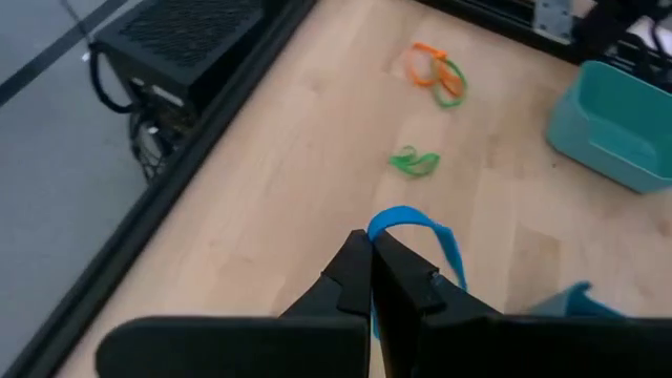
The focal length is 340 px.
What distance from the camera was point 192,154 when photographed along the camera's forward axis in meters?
0.299

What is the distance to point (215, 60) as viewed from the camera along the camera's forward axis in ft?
2.417

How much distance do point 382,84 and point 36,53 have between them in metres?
1.686

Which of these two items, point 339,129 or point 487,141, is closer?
point 339,129

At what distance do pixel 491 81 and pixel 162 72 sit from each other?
2.086 ft

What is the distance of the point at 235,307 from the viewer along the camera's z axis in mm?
263

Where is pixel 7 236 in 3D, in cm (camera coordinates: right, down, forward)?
(-104.5, 14.1, 106.4)

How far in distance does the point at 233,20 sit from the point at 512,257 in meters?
0.789

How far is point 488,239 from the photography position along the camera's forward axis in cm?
32.5

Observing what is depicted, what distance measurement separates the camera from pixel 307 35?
1.341 ft

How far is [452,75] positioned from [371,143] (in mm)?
152

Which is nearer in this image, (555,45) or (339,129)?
(339,129)

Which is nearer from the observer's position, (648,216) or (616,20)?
(648,216)

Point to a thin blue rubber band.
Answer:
(421,228)

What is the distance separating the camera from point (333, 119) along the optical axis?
14.14 inches

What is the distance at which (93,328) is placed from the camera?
0.792 feet

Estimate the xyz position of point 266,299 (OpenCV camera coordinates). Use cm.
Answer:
(-5.8, 8.5, 26.9)

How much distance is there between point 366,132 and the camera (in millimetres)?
358
